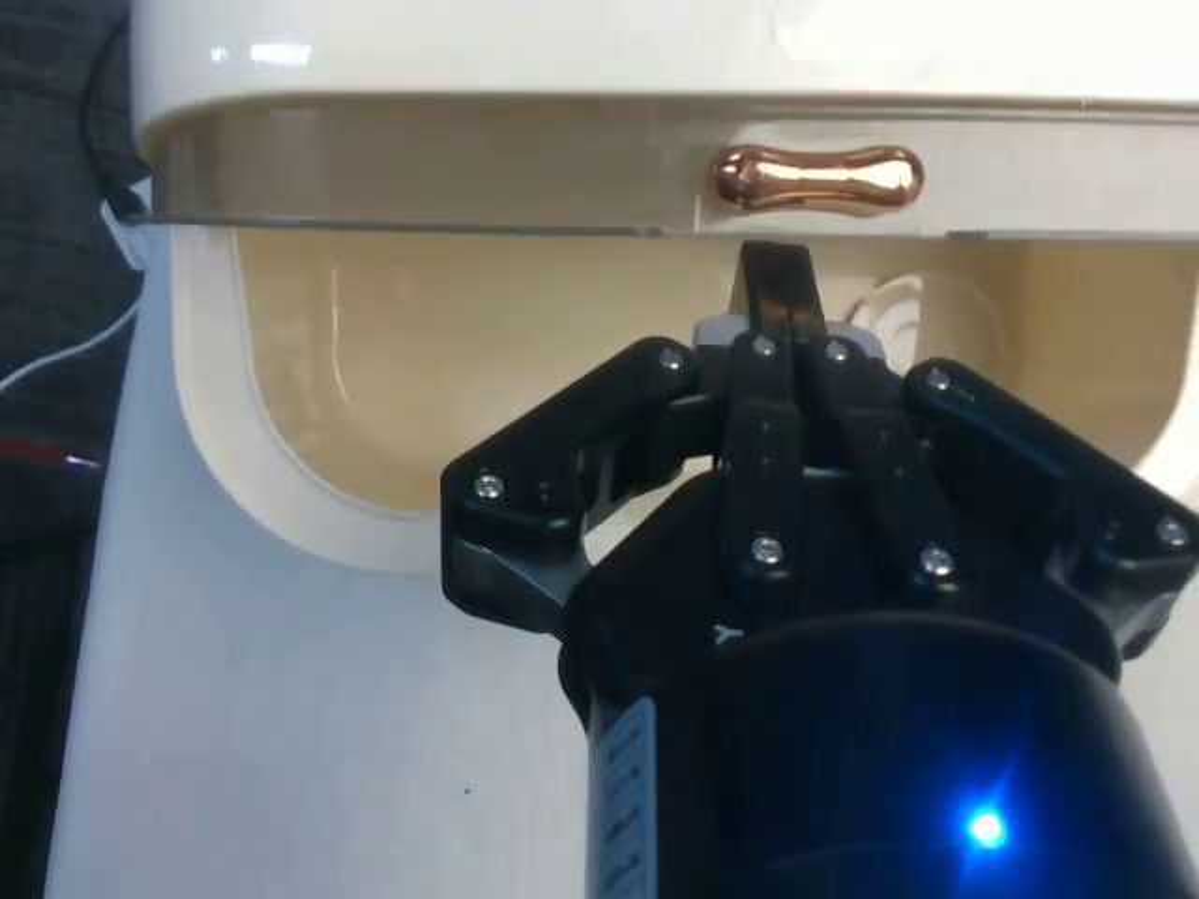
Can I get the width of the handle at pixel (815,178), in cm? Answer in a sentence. I'd say 1.2 centimetres.
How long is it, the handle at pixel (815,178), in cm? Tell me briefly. 4.5 centimetres or so.
